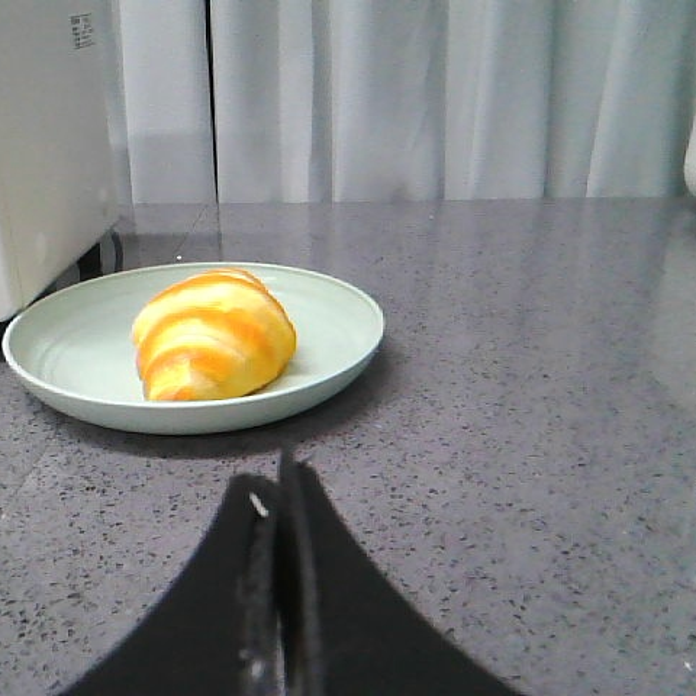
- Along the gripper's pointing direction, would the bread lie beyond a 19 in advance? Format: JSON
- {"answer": false}
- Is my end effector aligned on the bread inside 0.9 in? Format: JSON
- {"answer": false}
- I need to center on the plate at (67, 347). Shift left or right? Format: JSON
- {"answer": "left"}
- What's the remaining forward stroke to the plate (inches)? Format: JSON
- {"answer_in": 10.6}
